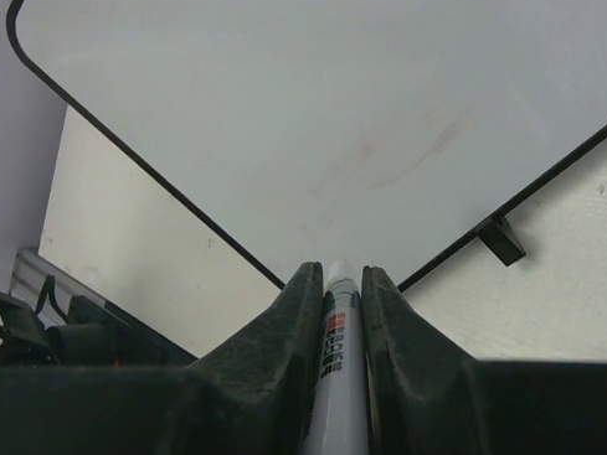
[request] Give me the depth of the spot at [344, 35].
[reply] It's about 326 mm away.
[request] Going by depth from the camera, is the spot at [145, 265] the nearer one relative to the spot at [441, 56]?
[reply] no
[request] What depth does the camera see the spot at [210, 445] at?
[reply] Estimated at 42 mm.
